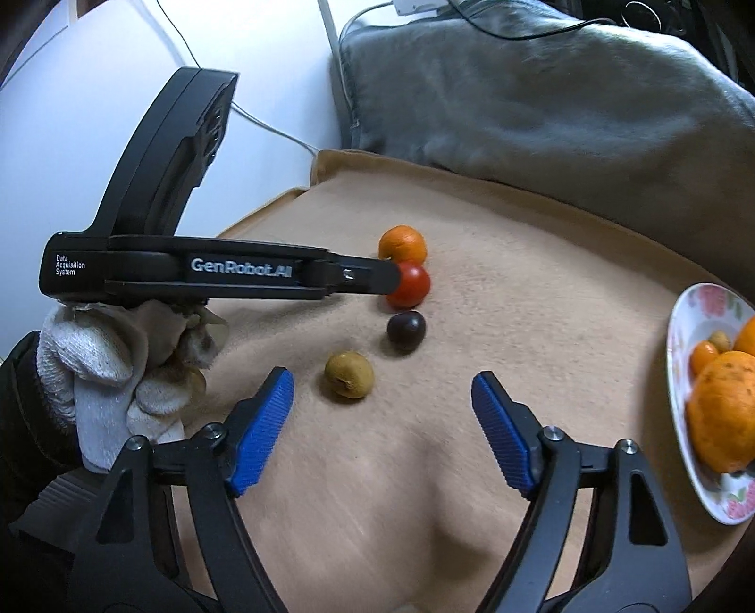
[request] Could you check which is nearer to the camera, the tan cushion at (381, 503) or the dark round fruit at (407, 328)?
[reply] the tan cushion
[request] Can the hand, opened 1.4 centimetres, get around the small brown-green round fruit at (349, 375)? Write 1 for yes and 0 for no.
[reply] 0
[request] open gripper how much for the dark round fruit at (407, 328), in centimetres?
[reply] 2.3 centimetres
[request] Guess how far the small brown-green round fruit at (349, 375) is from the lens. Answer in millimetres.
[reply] 152 millimetres
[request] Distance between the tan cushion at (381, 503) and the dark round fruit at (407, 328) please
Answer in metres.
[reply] 0.099 metres
